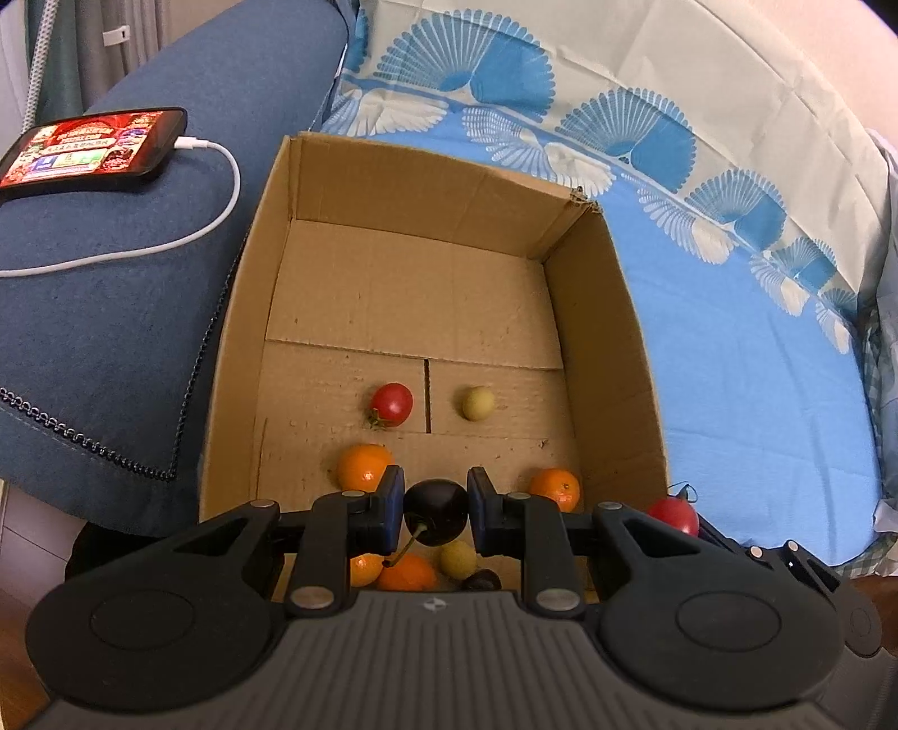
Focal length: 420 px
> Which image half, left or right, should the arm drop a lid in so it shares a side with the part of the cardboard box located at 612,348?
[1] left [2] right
2
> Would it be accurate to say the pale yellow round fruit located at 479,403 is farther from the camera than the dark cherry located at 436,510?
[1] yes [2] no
1
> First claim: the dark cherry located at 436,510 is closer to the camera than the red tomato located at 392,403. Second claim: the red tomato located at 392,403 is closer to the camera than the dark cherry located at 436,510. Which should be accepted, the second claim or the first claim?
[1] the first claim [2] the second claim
1
